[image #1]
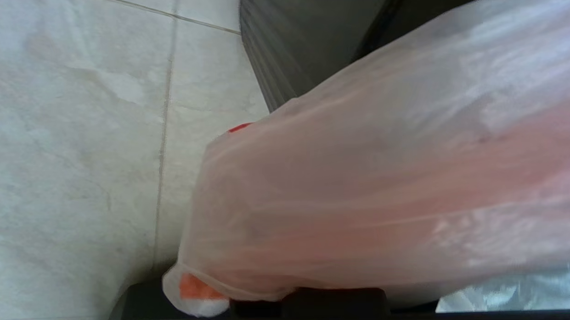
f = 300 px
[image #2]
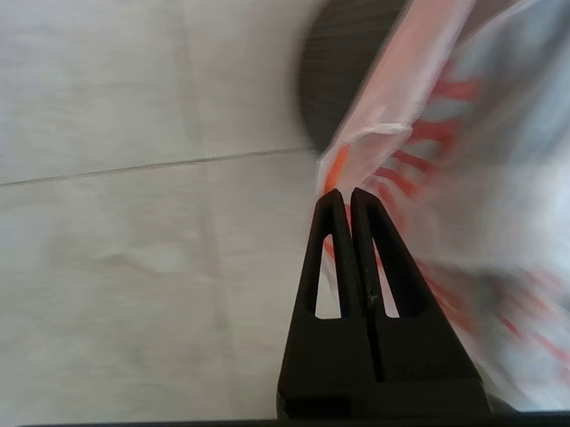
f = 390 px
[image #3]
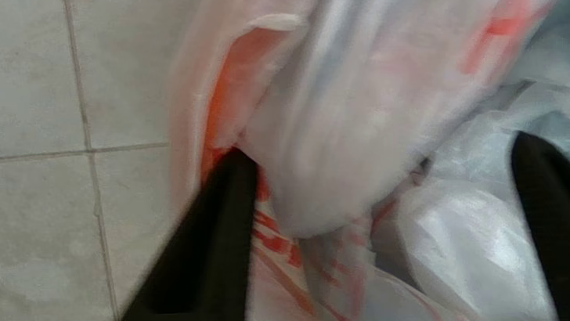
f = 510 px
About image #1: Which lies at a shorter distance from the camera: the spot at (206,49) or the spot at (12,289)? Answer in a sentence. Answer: In the depth comparison of the spot at (206,49) and the spot at (12,289), the closer one is the spot at (206,49).
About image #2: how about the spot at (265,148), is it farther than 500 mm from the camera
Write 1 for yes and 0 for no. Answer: 0
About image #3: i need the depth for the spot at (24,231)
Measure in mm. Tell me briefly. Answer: The spot at (24,231) is at a depth of 366 mm.
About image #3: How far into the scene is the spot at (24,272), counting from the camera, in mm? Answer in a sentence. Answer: The distance between the lens and the spot at (24,272) is 371 mm.
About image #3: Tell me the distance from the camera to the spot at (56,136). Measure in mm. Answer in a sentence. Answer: The image puts the spot at (56,136) at a depth of 357 mm.
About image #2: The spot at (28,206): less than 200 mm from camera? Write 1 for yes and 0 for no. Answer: 0
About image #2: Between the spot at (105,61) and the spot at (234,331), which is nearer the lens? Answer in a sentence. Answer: Of the spot at (234,331) and the spot at (105,61), the shallower in depth is the spot at (105,61).
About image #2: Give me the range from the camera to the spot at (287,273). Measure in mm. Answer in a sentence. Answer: Seen from the camera, the spot at (287,273) lies at a depth of 417 mm.
